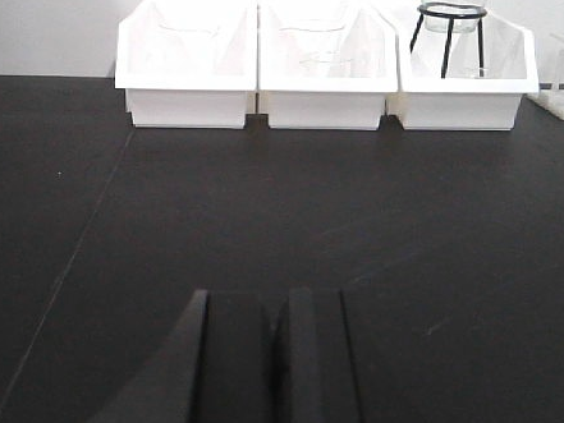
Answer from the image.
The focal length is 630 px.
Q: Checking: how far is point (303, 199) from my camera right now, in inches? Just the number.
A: 22.0
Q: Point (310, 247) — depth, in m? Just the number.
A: 0.487
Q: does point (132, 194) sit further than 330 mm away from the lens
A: yes
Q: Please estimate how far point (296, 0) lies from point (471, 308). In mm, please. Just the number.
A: 563
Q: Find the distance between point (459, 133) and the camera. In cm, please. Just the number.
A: 72.4
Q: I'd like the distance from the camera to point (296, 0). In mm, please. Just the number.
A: 852
